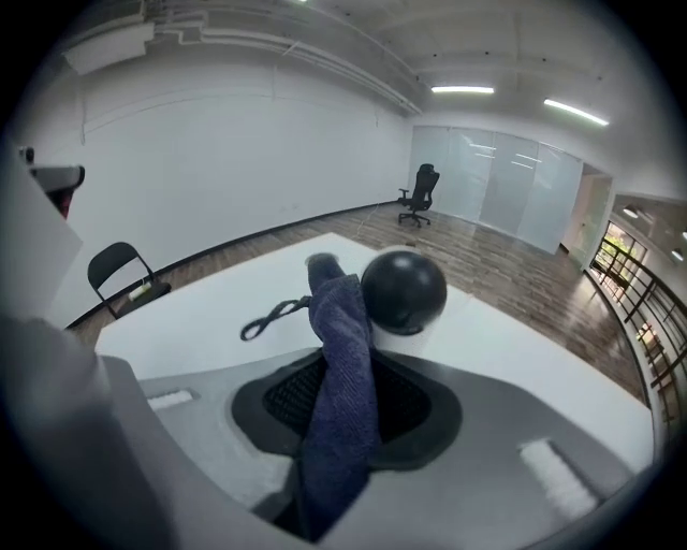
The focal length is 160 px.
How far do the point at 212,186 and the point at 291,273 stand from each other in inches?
94.88

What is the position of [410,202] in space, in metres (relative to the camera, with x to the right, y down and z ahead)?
(1.062, -1.200, 2.562)

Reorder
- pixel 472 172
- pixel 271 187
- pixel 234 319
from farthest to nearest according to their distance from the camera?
pixel 472 172
pixel 271 187
pixel 234 319

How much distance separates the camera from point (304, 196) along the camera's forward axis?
2.535 meters

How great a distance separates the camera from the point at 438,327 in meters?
0.165

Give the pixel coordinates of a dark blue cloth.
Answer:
(344,377)

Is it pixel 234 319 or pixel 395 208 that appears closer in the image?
pixel 234 319

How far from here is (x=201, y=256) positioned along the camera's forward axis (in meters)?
1.837

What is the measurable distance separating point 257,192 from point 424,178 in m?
2.547

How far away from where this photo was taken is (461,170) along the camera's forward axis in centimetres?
290.6

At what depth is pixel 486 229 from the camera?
9.410 ft

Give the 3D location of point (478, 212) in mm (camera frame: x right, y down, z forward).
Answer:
(2984, -1392, 3036)

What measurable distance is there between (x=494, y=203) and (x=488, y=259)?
208.3cm

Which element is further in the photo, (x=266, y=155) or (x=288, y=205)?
(x=288, y=205)

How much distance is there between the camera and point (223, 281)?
23.0 cm

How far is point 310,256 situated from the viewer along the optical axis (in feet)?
1.014

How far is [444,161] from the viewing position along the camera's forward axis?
3063mm

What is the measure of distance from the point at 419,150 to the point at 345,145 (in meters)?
2.144
